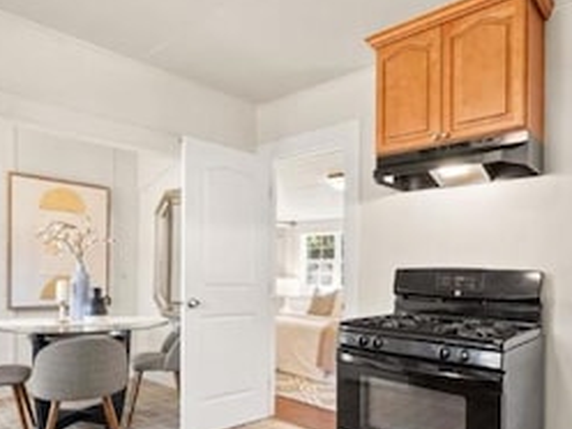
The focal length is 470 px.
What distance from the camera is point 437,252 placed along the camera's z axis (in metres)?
2.64

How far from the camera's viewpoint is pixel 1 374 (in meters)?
3.09

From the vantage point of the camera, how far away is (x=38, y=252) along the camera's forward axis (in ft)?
14.7

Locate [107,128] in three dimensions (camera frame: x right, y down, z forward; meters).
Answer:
(-1.11, -0.51, 3.03)

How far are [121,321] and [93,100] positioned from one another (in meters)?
1.67

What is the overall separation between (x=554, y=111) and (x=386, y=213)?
1.04m

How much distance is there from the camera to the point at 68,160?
190 inches

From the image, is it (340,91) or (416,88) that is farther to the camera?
(340,91)

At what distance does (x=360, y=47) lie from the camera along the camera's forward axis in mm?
2923

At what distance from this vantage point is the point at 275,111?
3.76 m

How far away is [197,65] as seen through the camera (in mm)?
3230

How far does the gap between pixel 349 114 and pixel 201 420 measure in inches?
90.5

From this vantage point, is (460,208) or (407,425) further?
(460,208)

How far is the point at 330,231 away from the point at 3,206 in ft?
16.0

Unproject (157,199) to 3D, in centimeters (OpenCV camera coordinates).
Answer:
(-138, -11, 520)

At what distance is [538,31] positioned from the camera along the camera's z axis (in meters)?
2.29

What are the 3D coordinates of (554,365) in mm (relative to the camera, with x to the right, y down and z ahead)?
(1296, 742, 2166)

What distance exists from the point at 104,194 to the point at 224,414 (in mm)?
2846

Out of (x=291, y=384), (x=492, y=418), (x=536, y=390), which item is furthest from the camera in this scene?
(x=291, y=384)

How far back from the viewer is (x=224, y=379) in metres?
3.23

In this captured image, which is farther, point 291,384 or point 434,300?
point 291,384

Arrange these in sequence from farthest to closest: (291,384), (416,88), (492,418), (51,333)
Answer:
(291,384) → (51,333) → (416,88) → (492,418)

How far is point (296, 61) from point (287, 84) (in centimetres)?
37
